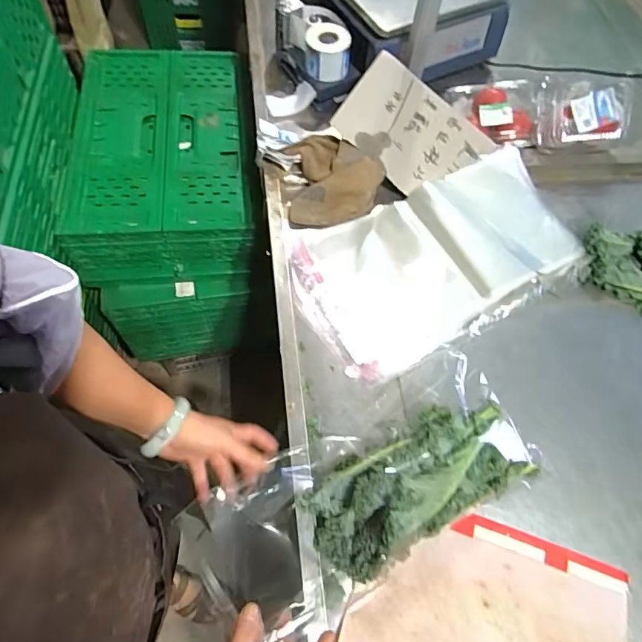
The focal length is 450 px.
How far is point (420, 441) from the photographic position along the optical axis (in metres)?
0.582

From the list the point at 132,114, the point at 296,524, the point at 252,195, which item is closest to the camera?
the point at 296,524

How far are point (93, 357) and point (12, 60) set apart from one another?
653 millimetres

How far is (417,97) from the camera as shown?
32.85 inches

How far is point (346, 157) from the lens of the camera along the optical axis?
2.599ft

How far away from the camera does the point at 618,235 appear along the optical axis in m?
0.812

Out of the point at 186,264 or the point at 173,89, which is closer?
the point at 186,264

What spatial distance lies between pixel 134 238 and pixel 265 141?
0.315 metres

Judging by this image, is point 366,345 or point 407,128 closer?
point 366,345

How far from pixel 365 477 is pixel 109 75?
106.6 centimetres

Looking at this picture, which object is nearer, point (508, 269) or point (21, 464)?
point (21, 464)

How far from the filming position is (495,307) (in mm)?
746

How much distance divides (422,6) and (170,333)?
0.847 meters

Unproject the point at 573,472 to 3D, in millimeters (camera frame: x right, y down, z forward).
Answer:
(360, 216, 642)

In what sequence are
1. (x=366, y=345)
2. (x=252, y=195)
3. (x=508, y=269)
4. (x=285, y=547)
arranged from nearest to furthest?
1. (x=366, y=345)
2. (x=508, y=269)
3. (x=252, y=195)
4. (x=285, y=547)

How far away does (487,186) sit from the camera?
2.697ft

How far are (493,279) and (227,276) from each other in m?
0.542

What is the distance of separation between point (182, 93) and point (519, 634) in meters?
1.194

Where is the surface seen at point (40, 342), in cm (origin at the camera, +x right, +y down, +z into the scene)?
(-24.4, 1.8, 39.4)

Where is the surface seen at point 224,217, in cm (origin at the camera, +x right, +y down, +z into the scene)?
(-19.6, -20.9, 91.2)

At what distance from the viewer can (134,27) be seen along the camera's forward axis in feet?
6.977

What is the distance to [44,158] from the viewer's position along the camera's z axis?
0.851 metres

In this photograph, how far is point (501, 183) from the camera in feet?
2.712
